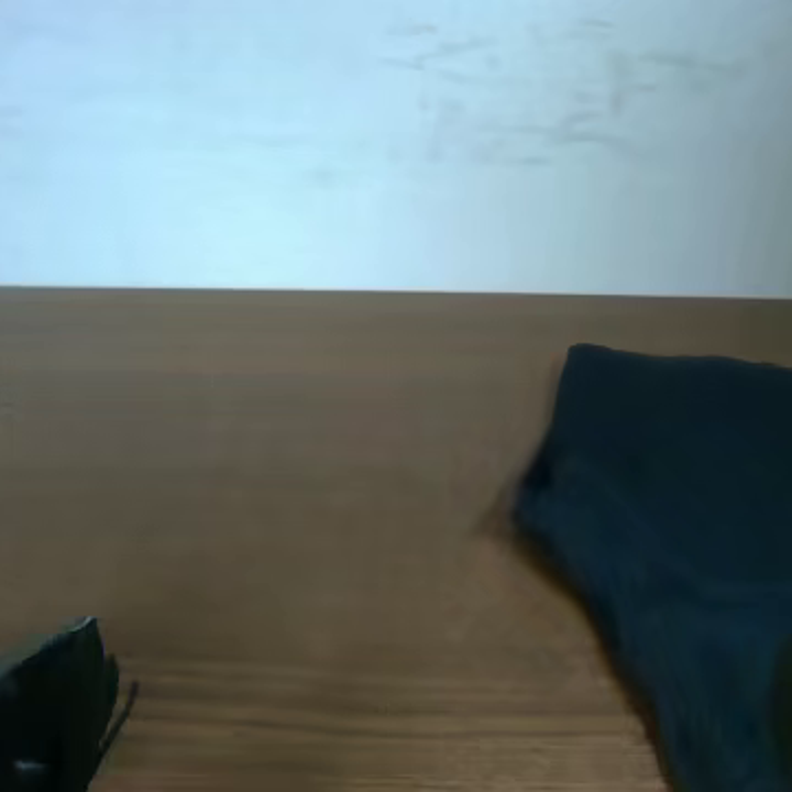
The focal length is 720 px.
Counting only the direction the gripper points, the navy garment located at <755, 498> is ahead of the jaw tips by 24.8 centimeters.
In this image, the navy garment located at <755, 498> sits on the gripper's right.
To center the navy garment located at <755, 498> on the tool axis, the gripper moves 16.6 centimeters right and 13.5 centimeters down.
